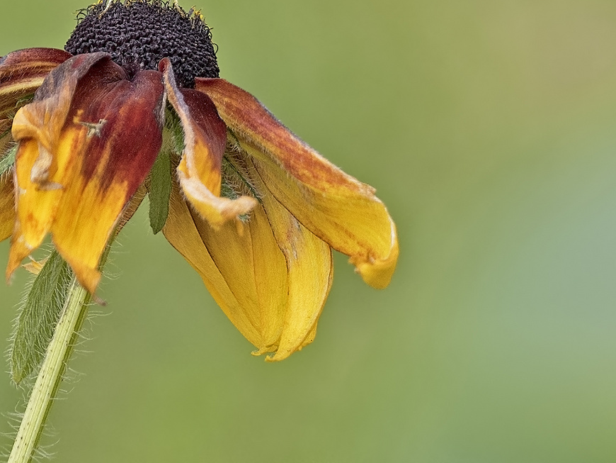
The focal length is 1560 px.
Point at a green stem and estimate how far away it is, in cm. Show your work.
Location: (51, 374)
Opposite edges: (18, 461), (80, 286)
Apparent size = sqrt((80 - 18)^2 + (461 - 286)^2) = 186 px
True size ≈ 2.0 cm
Depth = focal length * true size / apparent size = 1560 * 2.0 / 186 = 16.8 cm
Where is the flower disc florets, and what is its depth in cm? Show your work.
Location: (148, 37)
Opposite edges: (79, 22), (214, 52)
Apparent size = sqrt((214 - 79)^2 + (52 - 22)^2) = 138 px
True size ≈ 1.7 cm
Depth = focal length * true size / apparent size = 1560 * 1.7 / 138 = 19.2 cm
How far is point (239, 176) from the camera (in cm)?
18.9
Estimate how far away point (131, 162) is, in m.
0.17
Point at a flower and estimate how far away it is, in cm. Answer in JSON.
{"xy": [101, 161], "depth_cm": 16.8}
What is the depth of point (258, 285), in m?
0.19
